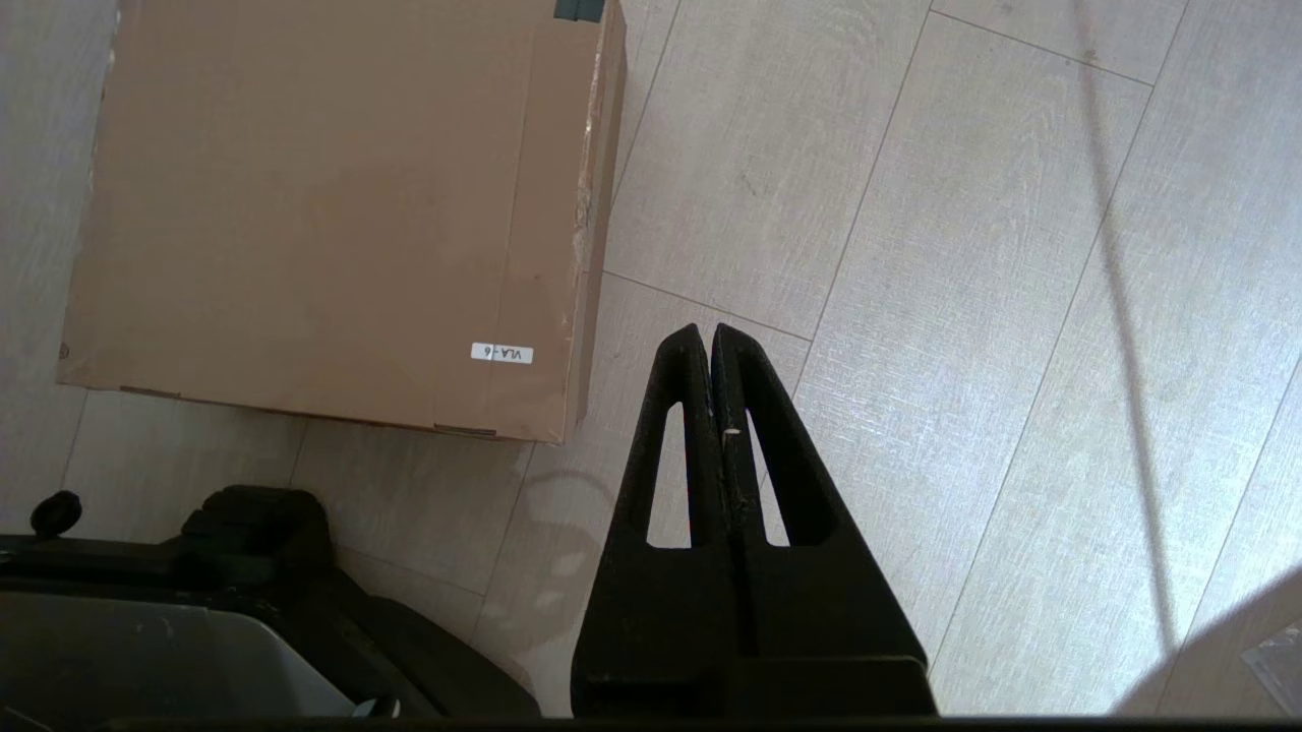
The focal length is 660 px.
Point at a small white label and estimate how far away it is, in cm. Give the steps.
Pixel: (485, 352)
Edge pixels: (471, 350), (532, 355)
Size in the image = √((532 - 471)² + (355 - 350)²) = 61 px
Real size ≈ 4.2 cm
Distance from the camera = focal length · real size / size in the image = 660 · 4.2 / 61 = 45.4 cm
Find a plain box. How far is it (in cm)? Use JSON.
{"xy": [346, 220], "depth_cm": 45.4}
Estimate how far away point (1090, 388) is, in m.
0.645
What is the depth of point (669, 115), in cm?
61.5
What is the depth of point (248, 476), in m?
0.636
